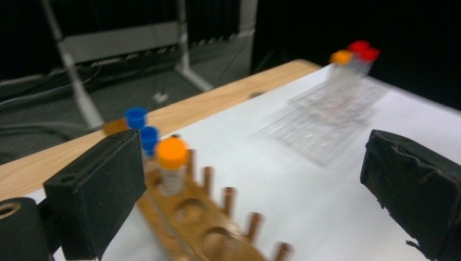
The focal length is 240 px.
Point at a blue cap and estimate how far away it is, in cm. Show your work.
Location: (135, 114)
Edges: (125, 117), (145, 117)
Span in the image = 145 − 125 = 20 px
Physical span ≈ 1.5 cm
Distance = focal length × physical span ÷ span in the image = 240 × 1.5 ÷ 20 = 18.0 cm
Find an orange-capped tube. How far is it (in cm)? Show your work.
Location: (172, 152)
Edges: (160, 168), (186, 163)
Span in the image = √((186 − 160)² + (168 − 163)²) = 26 px
Physical span ≈ 1.7 cm
Distance = focal length × physical span ÷ span in the image = 240 × 1.7 ÷ 26 = 15.7 cm
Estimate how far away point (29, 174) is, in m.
0.312
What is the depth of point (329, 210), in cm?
27.4
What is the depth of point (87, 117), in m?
1.336
